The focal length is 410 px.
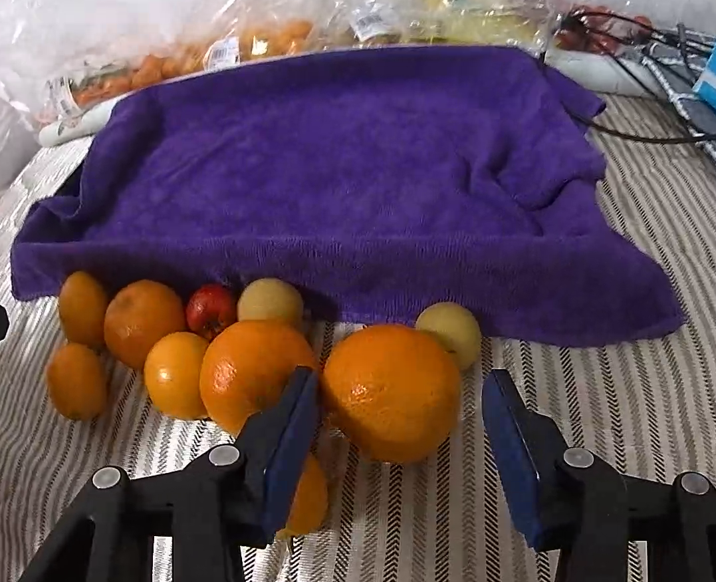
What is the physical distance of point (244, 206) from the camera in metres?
0.226

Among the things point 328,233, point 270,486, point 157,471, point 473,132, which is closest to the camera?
point 270,486

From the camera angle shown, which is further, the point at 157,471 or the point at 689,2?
the point at 689,2

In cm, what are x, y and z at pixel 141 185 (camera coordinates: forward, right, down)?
(26.8, -16.3, -7.5)

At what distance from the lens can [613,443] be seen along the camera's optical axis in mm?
118

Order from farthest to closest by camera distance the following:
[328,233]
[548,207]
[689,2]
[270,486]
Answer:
[689,2] > [328,233] > [548,207] > [270,486]

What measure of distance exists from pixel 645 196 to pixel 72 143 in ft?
1.846

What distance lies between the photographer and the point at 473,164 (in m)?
0.206

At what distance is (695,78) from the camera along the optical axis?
205 millimetres

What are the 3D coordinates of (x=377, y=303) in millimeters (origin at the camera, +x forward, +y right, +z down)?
(159, 7, 5)

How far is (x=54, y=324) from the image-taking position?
0.677 ft

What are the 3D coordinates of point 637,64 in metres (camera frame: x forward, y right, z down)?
(0.229, 0.216, -0.179)

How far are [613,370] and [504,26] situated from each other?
26.0cm

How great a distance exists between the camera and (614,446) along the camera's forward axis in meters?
0.117

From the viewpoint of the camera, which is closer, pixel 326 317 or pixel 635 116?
pixel 326 317

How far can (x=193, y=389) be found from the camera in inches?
5.42

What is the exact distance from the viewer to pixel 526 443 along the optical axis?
7.7 cm

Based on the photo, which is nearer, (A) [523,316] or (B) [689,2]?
(A) [523,316]

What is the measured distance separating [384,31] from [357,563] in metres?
0.364

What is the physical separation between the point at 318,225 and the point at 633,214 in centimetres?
16.7

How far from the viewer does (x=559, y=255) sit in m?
0.127

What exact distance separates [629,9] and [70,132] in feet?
2.010

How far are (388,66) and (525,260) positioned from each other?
0.703 ft
